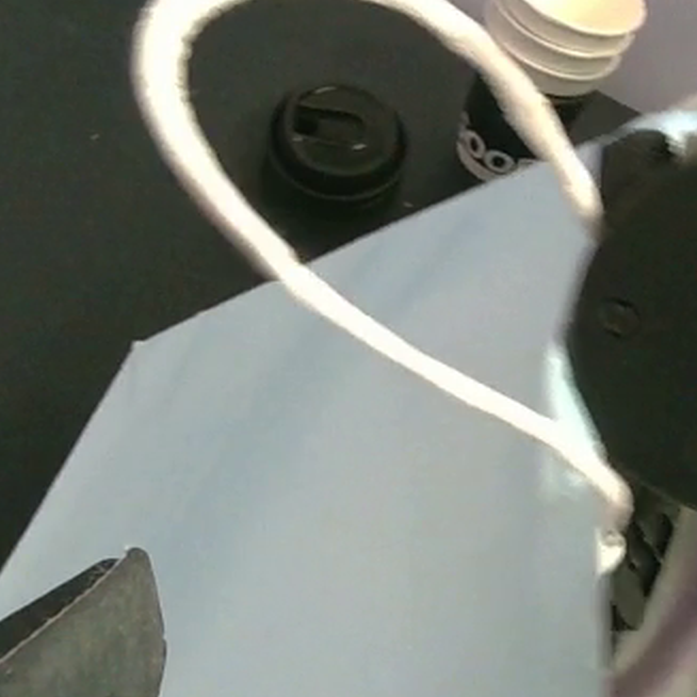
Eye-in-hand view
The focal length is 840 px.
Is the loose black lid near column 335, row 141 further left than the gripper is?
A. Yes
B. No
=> A. Yes
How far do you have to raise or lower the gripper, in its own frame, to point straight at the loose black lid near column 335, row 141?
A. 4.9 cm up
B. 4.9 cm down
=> B. 4.9 cm down
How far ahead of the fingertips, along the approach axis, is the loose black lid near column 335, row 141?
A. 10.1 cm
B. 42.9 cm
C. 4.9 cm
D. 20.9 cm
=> B. 42.9 cm
